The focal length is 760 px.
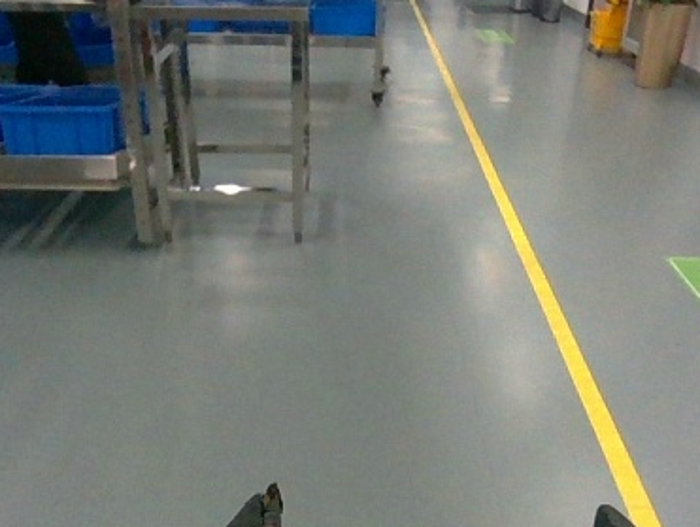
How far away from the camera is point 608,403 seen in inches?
72.75

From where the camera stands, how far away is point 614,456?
165.7cm

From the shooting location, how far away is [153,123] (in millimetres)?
2562

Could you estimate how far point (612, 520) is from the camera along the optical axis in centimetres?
8.7
